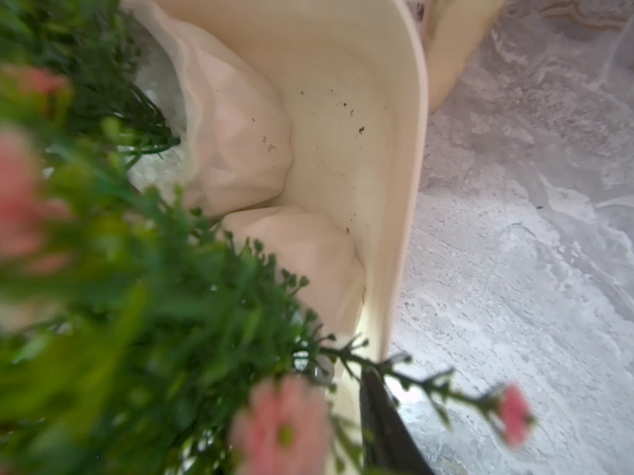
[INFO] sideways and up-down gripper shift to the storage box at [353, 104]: 1.6cm right / 8.2cm up
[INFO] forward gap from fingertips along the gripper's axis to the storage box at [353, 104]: 10.5cm
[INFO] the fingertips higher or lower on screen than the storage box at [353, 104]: lower
